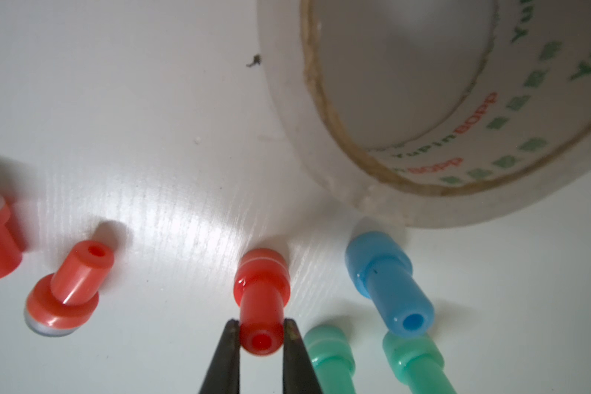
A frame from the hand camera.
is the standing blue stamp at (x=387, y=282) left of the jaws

no

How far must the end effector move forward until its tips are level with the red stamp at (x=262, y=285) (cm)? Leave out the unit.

1.3

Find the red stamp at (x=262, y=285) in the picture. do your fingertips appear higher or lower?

lower

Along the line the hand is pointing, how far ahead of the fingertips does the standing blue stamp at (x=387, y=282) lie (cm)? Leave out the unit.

1.4

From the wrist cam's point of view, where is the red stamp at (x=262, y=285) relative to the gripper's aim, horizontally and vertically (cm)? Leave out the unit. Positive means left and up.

[+0.0, +1.2]

